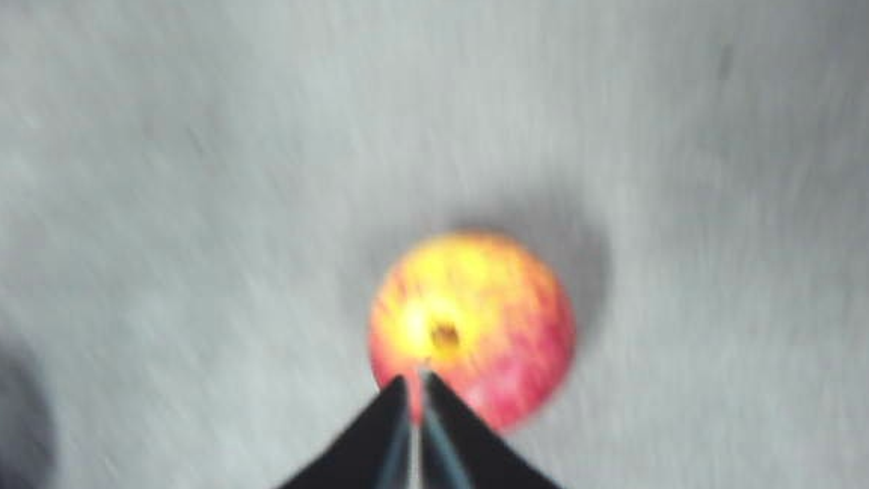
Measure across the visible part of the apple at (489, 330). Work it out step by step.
True size ≈ 7.6 cm
Opposite edges: (370, 317), (574, 340)
Apparent size = √((574 − 370)² + (340 − 317)²) = 205 px
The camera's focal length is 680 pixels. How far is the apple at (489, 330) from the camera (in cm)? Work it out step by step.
Depth = focal length × true size / apparent size = 680 × 7.6 / 205 = 25.2 cm
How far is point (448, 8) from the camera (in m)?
0.318
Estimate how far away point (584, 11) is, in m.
0.298
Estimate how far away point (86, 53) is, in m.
0.383
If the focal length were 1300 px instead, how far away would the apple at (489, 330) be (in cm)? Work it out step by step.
Depth = focal length × true size / apparent size = 1300 × 7.6 / 205 = 48.2 cm
